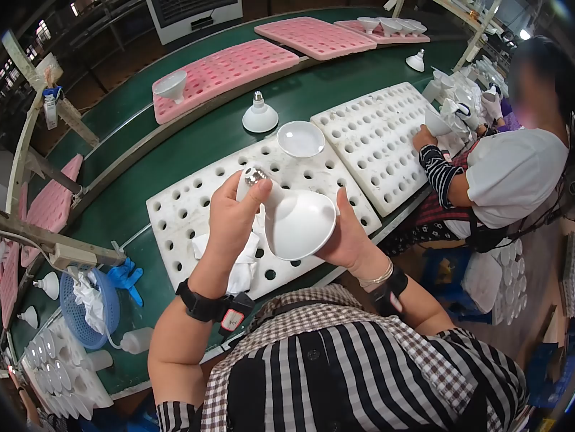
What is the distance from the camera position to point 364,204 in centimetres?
55.6

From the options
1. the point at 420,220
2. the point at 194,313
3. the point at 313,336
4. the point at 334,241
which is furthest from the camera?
the point at 420,220

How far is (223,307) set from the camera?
0.894 ft

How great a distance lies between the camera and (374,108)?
0.664m

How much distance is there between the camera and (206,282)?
253mm

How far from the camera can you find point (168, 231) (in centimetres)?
52.2

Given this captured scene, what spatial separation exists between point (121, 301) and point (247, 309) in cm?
52.4

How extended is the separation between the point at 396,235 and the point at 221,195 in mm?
877

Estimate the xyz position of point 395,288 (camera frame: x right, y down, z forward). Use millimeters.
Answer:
(166, 111, 296)

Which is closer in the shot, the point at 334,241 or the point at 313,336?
the point at 313,336

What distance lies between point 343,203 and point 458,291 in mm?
1037

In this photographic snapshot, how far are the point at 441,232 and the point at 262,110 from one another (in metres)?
0.703

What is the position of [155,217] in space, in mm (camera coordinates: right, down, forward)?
(-363, 3, 530)

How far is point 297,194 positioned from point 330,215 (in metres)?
0.054

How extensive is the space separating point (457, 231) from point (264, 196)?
61.2cm

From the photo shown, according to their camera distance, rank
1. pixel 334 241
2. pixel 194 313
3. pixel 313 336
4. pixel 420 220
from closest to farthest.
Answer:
pixel 313 336 → pixel 194 313 → pixel 334 241 → pixel 420 220

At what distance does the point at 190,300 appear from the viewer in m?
0.254

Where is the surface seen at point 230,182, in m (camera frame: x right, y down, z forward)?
(-0.072, -0.042, 0.268)

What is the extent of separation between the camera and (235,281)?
461 millimetres

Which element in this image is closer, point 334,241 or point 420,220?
point 334,241

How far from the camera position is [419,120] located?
662 mm

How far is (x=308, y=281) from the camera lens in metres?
0.533
